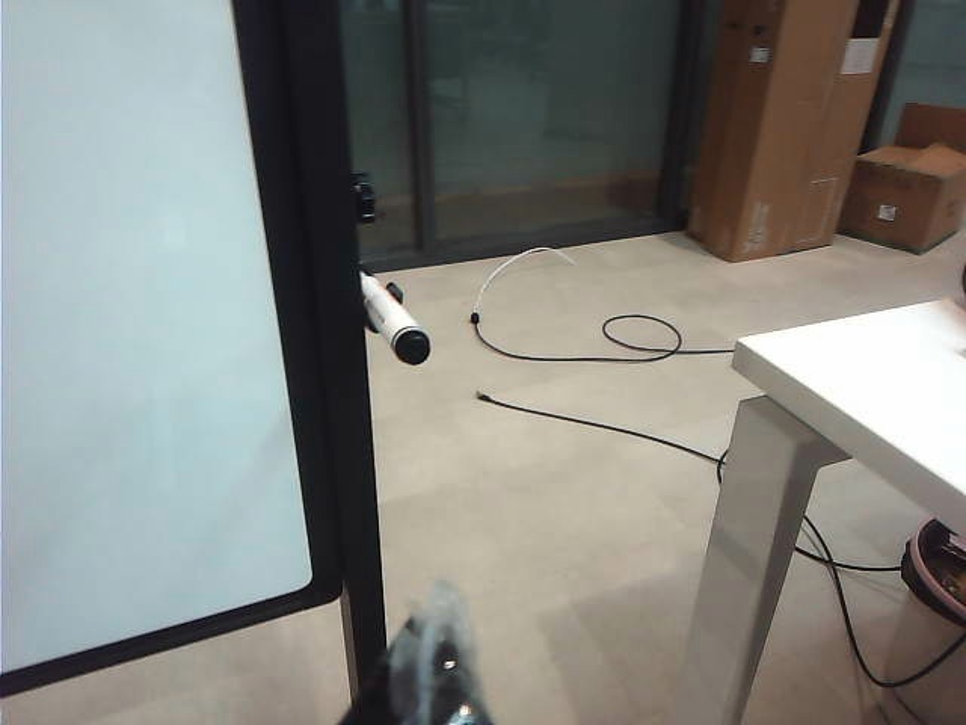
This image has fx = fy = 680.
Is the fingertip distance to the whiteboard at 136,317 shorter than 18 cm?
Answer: No
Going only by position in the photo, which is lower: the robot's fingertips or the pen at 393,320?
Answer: The robot's fingertips
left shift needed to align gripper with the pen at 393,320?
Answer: Yes
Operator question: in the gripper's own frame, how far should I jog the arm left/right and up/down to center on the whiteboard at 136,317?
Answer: Left by 14.2 cm; down by 5.2 cm
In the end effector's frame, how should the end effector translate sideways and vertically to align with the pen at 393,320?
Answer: Left by 3.6 cm; down by 5.5 cm
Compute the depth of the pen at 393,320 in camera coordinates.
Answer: About 28.8 cm
